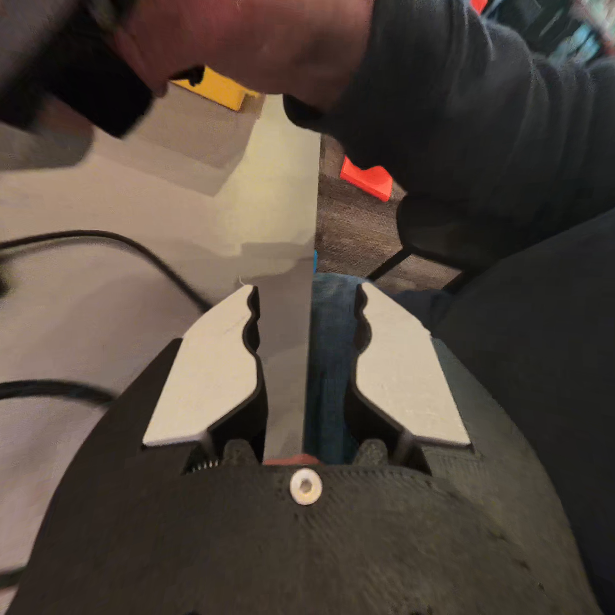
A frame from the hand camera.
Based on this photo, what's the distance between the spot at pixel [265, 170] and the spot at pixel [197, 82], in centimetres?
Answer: 14.6 centimetres
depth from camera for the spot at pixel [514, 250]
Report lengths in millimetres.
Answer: 244 millimetres
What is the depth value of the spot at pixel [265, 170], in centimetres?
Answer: 27.6 centimetres
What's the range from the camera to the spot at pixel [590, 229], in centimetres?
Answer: 17.3 centimetres
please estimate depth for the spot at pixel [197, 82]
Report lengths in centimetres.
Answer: 13.4 centimetres
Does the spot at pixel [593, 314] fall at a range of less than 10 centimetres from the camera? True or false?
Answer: false
